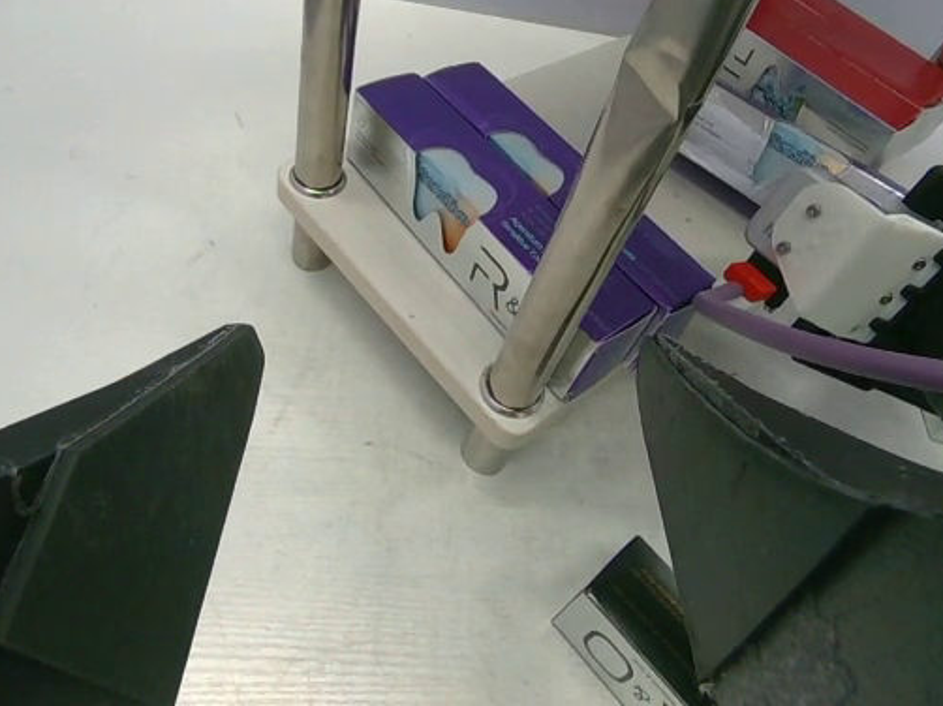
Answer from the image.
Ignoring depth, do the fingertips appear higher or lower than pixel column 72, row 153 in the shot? The fingertips are lower in the shot.
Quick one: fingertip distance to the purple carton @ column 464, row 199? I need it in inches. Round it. Close to 8 inches.
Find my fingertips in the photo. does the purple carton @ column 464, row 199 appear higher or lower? The purple carton @ column 464, row 199 is higher in the photo.
